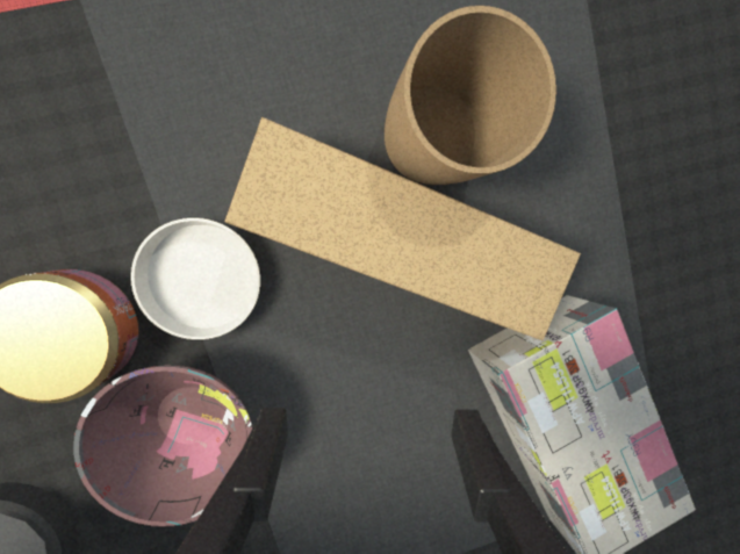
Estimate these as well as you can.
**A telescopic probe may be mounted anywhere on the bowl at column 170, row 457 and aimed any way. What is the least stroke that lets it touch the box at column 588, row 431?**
about 16.9 cm

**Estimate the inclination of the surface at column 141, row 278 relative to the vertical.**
about 11 deg

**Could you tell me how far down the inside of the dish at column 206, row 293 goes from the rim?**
about 1.4 cm

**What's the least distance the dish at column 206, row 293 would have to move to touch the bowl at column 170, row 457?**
about 2.0 cm

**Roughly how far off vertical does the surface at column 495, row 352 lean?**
about 0 deg

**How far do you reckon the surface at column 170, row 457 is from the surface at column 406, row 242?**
about 23.7 cm

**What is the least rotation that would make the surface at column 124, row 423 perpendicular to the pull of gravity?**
about 50 deg

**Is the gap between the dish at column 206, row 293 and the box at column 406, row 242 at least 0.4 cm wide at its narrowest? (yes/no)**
yes

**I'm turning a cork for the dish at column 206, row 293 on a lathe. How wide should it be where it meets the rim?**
about 8.1 cm

